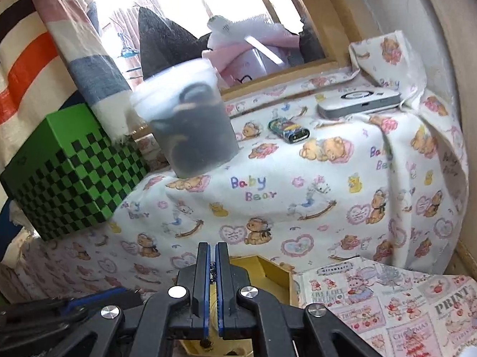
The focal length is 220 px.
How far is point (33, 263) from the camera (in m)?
0.36
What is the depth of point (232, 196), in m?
0.20
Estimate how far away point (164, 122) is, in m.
0.19
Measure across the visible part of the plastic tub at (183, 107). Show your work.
True span ≈ 7.7 cm
Edge pixels: (154, 136), (223, 102)
Span in pixels = √((223 - 154)² + (136 - 102)²) = 77 px
